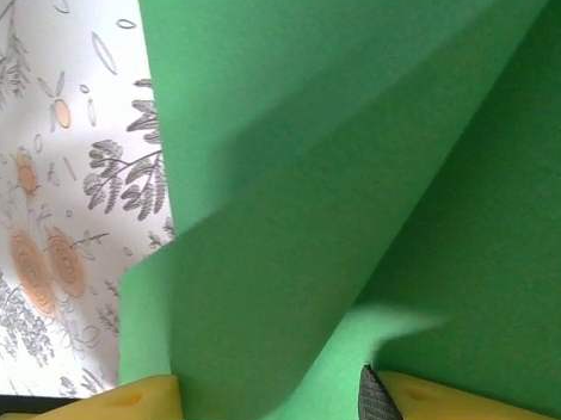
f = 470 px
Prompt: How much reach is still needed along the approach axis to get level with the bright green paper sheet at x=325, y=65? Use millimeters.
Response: 11 mm

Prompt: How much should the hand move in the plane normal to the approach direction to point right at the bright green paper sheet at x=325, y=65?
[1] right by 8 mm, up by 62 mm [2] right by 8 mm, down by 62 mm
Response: [1] right by 8 mm, up by 62 mm

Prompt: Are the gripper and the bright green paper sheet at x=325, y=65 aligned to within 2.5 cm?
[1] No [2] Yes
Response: [1] No

